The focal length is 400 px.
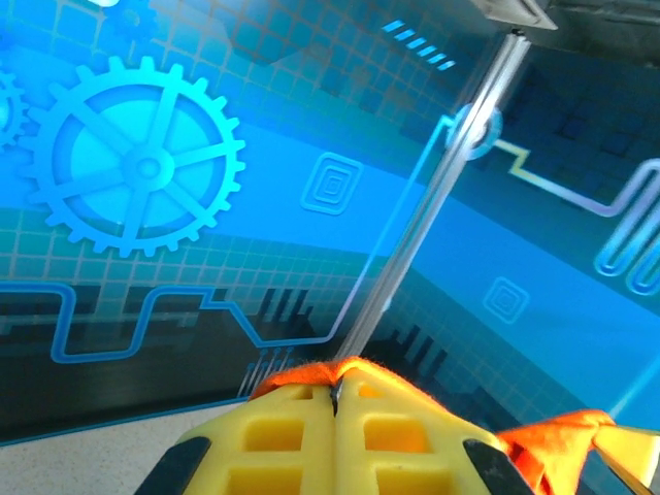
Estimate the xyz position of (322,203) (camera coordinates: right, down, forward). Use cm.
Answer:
(-1.5, -8.3, 76.9)

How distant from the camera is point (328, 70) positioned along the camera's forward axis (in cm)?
63.3

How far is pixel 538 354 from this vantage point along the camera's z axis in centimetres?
74.0

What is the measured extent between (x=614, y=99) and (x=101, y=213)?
84.5cm

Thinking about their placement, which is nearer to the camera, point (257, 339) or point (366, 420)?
point (366, 420)

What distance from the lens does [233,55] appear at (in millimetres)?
542

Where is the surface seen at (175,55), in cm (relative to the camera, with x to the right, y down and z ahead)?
(-19.5, -24.3, 50.3)

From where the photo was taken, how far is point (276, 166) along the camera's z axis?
2.204ft

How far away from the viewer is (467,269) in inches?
33.71

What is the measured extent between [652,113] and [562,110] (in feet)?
0.45

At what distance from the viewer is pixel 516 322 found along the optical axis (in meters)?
0.77

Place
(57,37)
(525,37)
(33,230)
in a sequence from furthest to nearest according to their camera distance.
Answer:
(525,37)
(33,230)
(57,37)

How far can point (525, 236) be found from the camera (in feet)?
2.54

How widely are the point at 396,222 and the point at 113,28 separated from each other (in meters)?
0.64

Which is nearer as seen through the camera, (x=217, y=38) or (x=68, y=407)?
(x=217, y=38)

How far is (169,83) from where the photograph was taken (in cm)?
51.6

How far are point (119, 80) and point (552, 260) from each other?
2.458 ft

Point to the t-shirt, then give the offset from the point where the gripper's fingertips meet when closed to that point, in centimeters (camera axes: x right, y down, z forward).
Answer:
(557, 441), offset (15.4, 9.9, 17.8)
